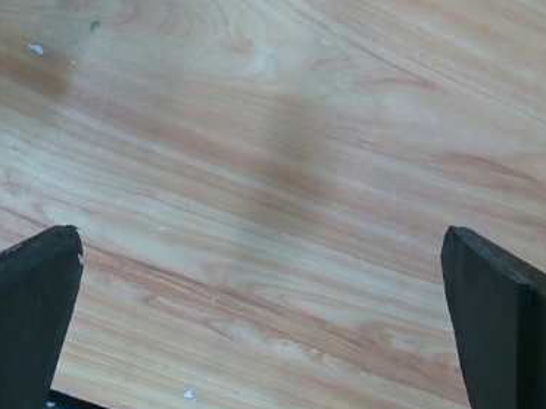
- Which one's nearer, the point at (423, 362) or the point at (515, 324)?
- The point at (515, 324).
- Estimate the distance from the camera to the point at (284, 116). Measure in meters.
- 0.271 metres.
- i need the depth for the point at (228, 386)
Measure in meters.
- 0.291 metres.
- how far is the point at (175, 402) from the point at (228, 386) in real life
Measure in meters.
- 0.025 metres.
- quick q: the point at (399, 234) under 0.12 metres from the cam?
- No.
